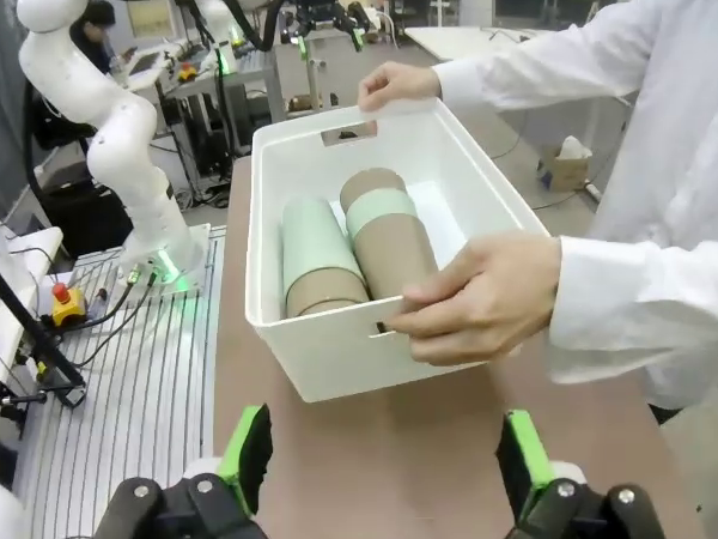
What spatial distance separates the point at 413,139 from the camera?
0.61 m

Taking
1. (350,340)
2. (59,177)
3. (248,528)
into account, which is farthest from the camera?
(59,177)

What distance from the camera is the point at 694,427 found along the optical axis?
1236 millimetres

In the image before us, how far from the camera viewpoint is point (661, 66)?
40.8 cm

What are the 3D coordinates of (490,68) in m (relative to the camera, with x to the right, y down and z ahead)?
(0.192, -0.296, 0.565)

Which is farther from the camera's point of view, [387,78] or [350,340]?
[387,78]

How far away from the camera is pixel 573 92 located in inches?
21.32

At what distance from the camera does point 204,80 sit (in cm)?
211.4

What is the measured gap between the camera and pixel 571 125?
2.98 meters

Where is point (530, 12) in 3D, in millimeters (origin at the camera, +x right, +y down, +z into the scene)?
(2281, -3446, 4698)

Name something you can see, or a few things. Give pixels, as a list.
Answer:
- mint cup outermost (315, 253)
- mint band (381, 206)

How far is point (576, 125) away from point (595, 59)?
2.98 meters

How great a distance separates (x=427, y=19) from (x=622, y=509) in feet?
18.18

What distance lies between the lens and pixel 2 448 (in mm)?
620

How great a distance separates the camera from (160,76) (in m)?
2.17

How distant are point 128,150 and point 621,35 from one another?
821 millimetres

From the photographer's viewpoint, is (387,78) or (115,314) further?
(115,314)

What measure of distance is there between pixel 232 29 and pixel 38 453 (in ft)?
7.25
